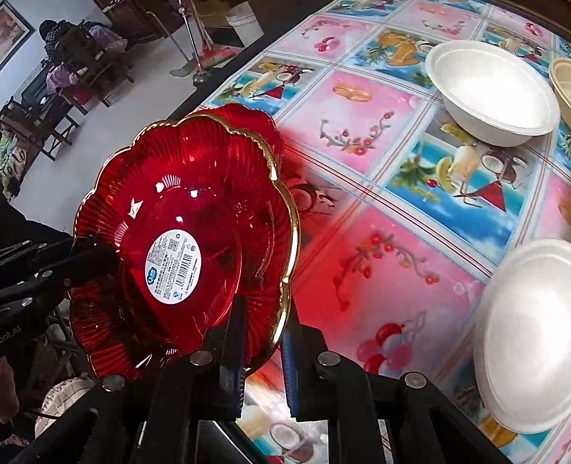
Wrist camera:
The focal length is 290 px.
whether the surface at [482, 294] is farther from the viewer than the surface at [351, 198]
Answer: nope
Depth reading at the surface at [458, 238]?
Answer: 207 millimetres
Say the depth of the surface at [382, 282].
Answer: 214 millimetres
